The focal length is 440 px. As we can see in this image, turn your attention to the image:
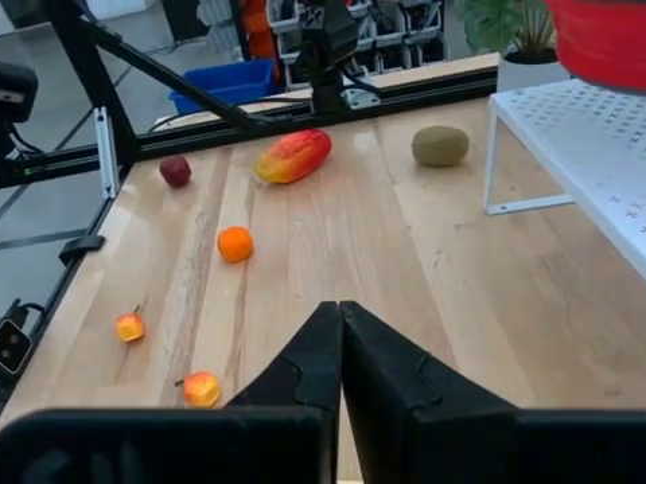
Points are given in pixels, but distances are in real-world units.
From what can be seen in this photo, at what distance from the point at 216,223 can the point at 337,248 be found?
17.7 centimetres

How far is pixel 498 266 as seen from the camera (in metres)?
0.438

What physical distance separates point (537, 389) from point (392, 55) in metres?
2.252

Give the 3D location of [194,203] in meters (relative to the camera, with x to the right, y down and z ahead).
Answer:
(-0.186, -0.055, 0.617)

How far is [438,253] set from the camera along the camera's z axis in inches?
18.34

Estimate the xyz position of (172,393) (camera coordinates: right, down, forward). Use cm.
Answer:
(-13.4, 13.5, 37.7)

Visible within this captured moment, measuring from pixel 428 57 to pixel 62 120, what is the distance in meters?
2.656

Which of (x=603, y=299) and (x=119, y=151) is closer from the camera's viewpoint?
(x=603, y=299)

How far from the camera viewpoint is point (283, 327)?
0.418 metres

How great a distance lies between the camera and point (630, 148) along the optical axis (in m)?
0.320

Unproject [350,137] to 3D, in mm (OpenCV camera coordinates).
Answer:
(42, -166, 695)

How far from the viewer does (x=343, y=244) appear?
50.0 centimetres

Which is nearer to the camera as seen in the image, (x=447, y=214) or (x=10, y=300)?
(x=447, y=214)

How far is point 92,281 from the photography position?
20.32 inches

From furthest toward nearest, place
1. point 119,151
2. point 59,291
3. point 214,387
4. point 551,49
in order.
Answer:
point 119,151 → point 551,49 → point 59,291 → point 214,387

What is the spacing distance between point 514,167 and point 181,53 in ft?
12.696

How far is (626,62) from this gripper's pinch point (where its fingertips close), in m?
0.261

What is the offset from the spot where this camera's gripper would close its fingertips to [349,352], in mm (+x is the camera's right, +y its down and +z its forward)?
(2, 3, -24)

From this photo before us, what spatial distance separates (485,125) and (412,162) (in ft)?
0.452

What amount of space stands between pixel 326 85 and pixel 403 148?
6.71 inches

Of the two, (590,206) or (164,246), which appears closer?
(590,206)

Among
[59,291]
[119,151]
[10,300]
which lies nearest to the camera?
[59,291]

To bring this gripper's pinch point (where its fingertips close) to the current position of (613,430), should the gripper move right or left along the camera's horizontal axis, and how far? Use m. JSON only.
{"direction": "right", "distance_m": 0.020}

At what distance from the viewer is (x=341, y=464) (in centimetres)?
31.1

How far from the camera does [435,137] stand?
571 mm

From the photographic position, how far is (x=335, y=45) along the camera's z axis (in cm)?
64.2

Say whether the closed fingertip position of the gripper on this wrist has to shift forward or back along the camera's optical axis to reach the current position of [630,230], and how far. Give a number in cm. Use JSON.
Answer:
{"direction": "forward", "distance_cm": 15.1}
